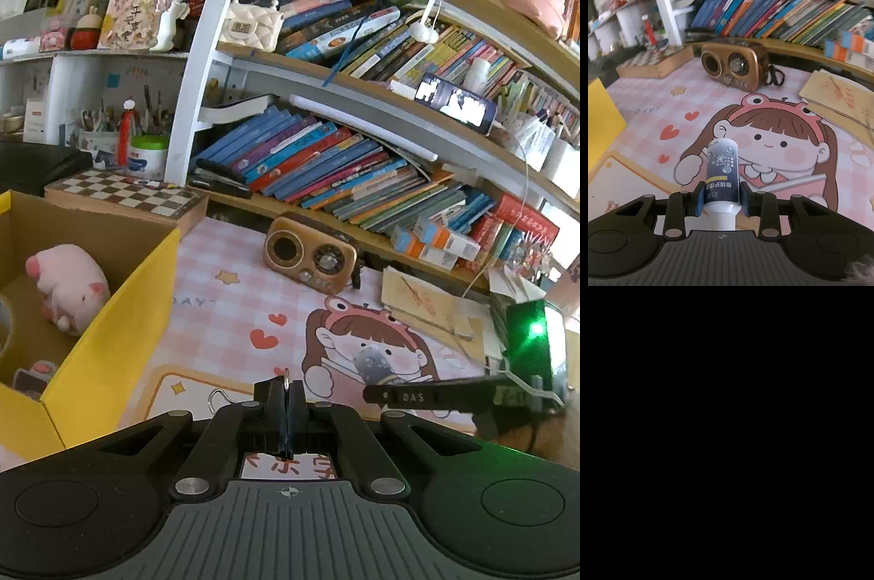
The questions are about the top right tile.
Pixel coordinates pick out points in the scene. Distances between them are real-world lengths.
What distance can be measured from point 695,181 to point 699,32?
0.48 m

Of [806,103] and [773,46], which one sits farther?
[773,46]

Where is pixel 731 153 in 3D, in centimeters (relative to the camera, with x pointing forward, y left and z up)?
(13.9, 0.0, -0.9)

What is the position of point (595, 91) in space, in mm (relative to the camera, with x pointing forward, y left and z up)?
(191, 219, 88)

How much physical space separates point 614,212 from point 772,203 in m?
0.08

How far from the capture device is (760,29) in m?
0.39

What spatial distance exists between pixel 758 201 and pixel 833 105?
0.760 ft

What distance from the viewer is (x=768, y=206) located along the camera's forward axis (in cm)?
7.8

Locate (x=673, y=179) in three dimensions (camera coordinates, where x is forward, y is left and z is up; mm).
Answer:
(193, 71, -45)

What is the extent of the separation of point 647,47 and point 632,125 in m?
0.53

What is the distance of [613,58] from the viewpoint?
0.57 m

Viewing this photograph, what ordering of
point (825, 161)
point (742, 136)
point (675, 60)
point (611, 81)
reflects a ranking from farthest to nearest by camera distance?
point (611, 81) > point (675, 60) > point (742, 136) > point (825, 161)

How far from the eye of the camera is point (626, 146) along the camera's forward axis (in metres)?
0.24

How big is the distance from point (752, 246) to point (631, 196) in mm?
195

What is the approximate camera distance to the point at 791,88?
0.29 metres

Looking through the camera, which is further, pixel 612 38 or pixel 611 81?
pixel 612 38

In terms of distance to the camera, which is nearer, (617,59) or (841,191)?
(841,191)

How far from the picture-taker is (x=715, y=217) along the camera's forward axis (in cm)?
10.6

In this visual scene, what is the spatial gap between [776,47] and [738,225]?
0.40 metres

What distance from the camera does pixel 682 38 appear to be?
45.2 centimetres

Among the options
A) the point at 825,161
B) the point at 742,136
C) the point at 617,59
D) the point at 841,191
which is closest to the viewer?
the point at 841,191

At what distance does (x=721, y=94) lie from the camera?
29.7 centimetres

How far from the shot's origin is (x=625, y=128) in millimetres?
272
